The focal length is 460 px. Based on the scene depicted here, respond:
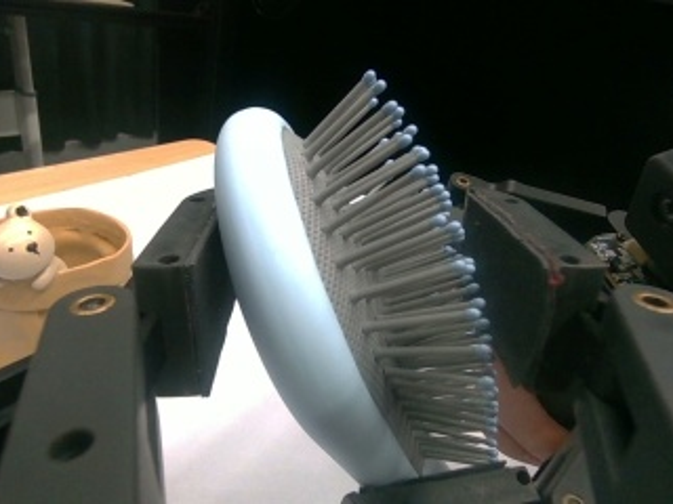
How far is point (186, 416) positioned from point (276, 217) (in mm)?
201

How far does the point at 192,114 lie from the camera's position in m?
1.521

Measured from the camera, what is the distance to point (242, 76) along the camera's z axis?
1546 mm

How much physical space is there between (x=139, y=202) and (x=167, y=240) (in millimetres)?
392

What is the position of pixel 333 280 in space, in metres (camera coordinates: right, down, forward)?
(-0.001, 0.006, 0.091)

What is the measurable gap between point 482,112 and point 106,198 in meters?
0.962

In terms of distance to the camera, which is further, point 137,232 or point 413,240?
point 137,232

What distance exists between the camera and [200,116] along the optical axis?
1523 mm

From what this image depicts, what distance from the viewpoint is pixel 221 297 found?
0.318ft

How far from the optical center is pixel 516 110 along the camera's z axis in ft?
3.593

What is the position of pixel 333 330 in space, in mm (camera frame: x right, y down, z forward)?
(-1, 15, 85)

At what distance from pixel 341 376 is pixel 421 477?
0.032 m

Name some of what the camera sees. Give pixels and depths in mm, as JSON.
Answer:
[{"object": "brush", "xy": [301, 305], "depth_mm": 84}]

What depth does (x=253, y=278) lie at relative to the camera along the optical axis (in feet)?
0.282

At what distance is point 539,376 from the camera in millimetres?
84

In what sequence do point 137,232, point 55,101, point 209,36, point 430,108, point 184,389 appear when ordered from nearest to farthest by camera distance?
point 184,389
point 137,232
point 430,108
point 209,36
point 55,101

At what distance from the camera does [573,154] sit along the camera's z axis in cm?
105.4

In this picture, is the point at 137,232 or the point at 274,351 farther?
the point at 137,232
